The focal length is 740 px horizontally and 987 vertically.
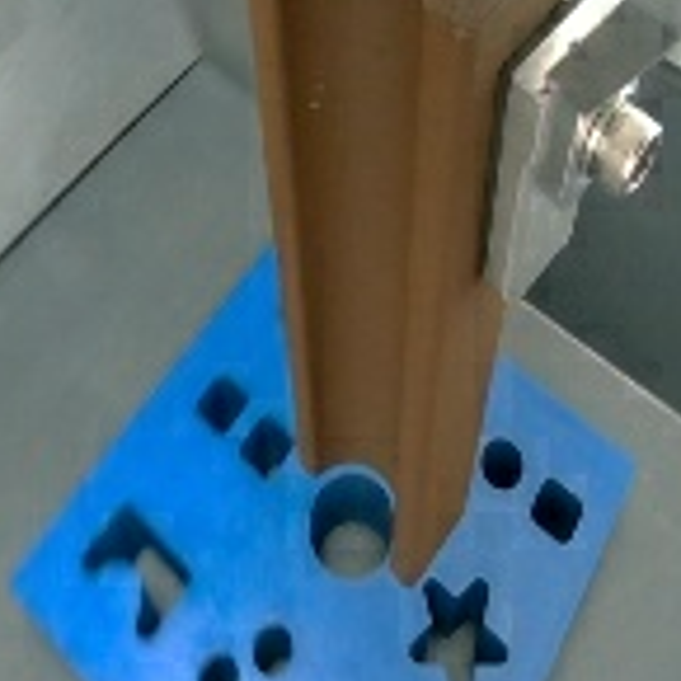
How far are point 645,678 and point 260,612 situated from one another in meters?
0.20

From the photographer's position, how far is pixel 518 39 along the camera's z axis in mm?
104

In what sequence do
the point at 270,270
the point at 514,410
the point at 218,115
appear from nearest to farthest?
the point at 514,410, the point at 270,270, the point at 218,115

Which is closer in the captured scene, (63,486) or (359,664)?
(359,664)

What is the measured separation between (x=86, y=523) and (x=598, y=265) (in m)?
0.31

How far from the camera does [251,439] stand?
402mm

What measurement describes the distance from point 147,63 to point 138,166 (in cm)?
6.8

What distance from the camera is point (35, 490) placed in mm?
444

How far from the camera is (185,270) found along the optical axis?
50.6 cm

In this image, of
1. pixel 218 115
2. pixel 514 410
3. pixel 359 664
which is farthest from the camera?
pixel 218 115

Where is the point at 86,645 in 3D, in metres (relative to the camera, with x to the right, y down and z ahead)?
(-0.118, 0.107, 0.355)

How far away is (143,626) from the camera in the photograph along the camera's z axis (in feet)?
1.21

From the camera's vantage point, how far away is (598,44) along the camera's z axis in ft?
0.33

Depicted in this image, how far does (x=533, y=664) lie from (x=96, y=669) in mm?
202

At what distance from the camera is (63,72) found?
1.752ft

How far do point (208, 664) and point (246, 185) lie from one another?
271 mm

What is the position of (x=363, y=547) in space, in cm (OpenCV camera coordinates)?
(1.4, 8.6, 41.5)

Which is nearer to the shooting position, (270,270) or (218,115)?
(270,270)

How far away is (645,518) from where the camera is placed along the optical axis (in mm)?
421

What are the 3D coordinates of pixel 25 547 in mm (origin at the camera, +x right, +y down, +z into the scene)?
(-177, 87, 429)

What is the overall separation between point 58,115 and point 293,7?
1.498ft

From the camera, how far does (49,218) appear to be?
52.9 centimetres
